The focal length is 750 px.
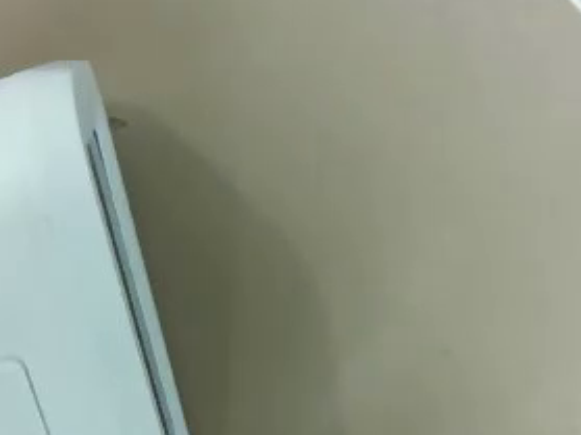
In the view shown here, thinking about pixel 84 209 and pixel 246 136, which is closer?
pixel 84 209

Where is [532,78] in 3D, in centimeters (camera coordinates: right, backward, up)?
(6.1, -18.3, 3.7)

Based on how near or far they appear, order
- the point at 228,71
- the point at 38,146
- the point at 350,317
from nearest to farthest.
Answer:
the point at 38,146 → the point at 228,71 → the point at 350,317

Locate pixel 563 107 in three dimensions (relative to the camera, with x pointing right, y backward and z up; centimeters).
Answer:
(7.1, -18.8, 3.0)

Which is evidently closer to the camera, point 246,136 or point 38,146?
point 38,146

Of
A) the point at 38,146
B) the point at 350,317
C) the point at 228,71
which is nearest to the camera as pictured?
the point at 38,146

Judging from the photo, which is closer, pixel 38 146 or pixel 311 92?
pixel 38 146

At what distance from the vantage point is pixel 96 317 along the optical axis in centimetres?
9.8

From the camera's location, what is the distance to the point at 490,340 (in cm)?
19.8

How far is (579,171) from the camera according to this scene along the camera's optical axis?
0.193 metres

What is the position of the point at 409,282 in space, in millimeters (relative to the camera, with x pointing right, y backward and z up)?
(30, -188, -16)

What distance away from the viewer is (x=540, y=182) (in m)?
0.191

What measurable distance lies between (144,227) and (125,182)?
0.037ft

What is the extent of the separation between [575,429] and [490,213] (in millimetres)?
79

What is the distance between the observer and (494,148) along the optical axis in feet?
0.608

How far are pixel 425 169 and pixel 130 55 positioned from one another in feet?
0.245

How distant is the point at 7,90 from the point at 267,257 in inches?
3.53

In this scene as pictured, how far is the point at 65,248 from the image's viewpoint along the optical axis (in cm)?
9.5

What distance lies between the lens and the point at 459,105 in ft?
0.591

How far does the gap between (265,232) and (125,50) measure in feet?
0.172

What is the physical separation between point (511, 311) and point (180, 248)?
0.091 m

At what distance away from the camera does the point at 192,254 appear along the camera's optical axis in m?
0.172

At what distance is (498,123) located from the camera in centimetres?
18.4
